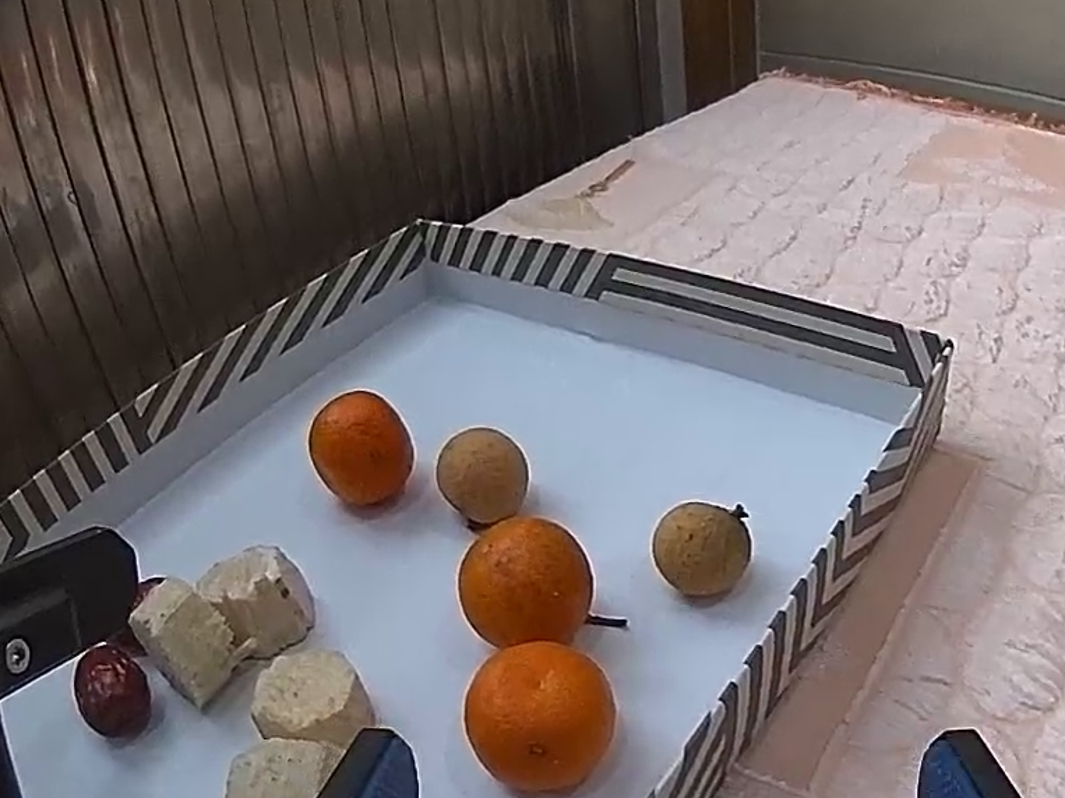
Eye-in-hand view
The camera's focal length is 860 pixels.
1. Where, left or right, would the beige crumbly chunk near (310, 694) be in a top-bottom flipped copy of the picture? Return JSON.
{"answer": "left"}
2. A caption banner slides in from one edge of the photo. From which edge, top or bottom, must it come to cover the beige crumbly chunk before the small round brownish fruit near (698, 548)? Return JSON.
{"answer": "bottom"}
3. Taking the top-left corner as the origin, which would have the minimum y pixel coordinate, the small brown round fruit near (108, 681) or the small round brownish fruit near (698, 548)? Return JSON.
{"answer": "the small round brownish fruit"}
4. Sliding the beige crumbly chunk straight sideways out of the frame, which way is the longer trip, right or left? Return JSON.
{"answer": "right"}
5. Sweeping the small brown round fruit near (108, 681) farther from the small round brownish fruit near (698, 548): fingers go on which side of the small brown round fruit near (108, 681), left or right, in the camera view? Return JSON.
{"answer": "right"}
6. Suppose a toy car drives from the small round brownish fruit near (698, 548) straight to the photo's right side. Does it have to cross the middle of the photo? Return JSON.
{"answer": "no"}
